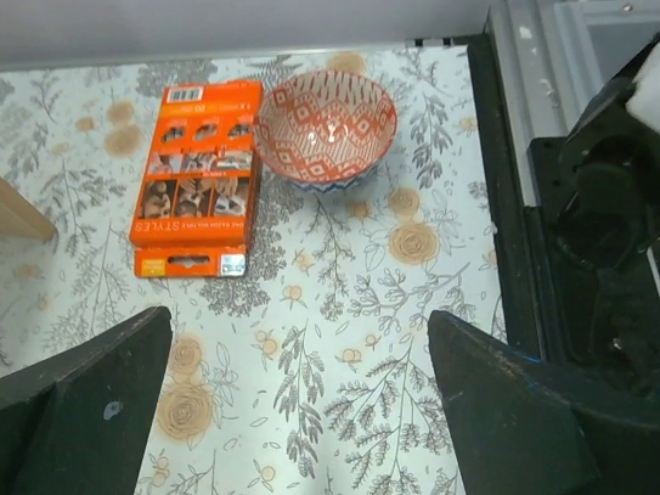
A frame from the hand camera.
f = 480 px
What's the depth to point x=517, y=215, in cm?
40.9 cm.
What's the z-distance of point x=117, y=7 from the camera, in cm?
52.2 cm.
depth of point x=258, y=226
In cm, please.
41.3 cm.
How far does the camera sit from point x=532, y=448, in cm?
8.4 cm.
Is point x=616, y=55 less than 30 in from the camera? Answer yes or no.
Yes.
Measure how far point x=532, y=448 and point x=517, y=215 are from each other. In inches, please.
13.9 in.
